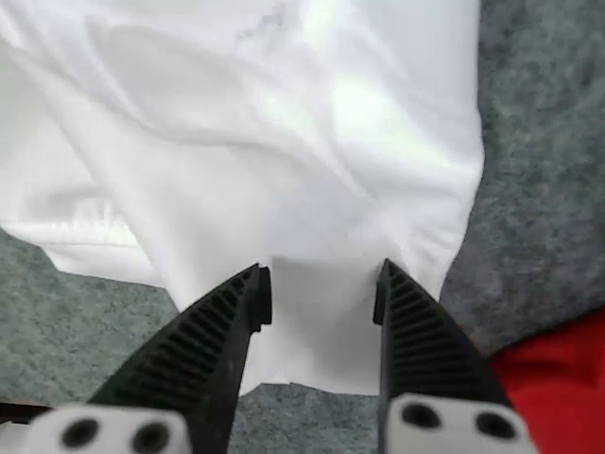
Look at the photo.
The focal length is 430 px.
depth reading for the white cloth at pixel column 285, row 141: 4.5 inches.
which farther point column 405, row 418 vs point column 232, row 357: Point column 232, row 357.
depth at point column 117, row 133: 4.7 inches.
